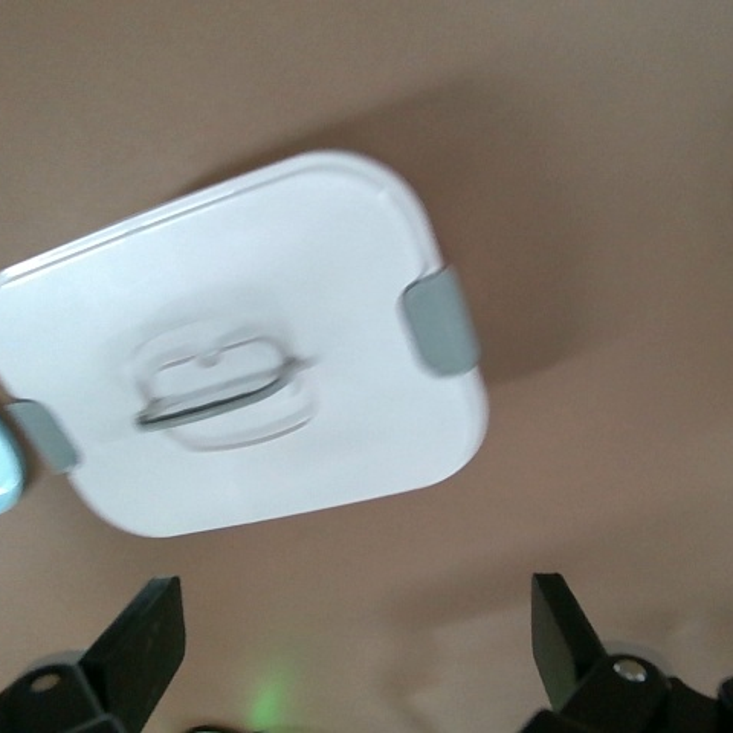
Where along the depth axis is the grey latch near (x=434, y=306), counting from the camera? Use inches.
13.9 in
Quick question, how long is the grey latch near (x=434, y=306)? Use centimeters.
6.5 cm
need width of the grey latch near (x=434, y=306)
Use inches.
1.4 in
